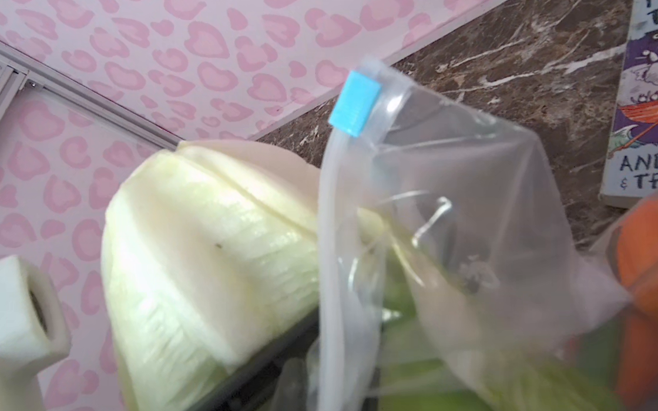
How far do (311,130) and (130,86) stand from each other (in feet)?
1.19

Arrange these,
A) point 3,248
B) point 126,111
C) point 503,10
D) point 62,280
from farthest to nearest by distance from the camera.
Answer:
point 126,111
point 62,280
point 3,248
point 503,10

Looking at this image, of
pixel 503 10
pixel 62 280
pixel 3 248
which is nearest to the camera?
pixel 503 10

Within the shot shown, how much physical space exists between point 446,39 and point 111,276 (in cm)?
48.2

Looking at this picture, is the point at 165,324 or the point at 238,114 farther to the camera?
the point at 238,114

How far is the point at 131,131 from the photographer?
781mm

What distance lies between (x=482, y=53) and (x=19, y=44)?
0.74 metres

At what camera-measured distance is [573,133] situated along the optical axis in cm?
35.6

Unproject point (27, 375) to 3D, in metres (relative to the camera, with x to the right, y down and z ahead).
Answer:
(-0.100, 0.052, 0.130)

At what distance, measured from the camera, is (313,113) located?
2.137 ft

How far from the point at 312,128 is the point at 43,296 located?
52.3cm

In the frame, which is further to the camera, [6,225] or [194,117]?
[194,117]

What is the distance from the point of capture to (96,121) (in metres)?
0.74

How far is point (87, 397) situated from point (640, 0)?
875mm

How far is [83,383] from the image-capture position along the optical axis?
26.33 inches

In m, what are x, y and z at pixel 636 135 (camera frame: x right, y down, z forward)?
(0.226, -0.050, 0.304)

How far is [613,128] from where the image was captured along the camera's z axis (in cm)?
31.7

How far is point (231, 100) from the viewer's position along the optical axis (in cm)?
71.2

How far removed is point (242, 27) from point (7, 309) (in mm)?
526

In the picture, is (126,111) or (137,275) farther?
(126,111)

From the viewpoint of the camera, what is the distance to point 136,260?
0.409 feet

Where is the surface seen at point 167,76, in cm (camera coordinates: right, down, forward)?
(-29.0, -21.7, 67.0)

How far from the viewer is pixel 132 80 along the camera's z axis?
0.69 metres
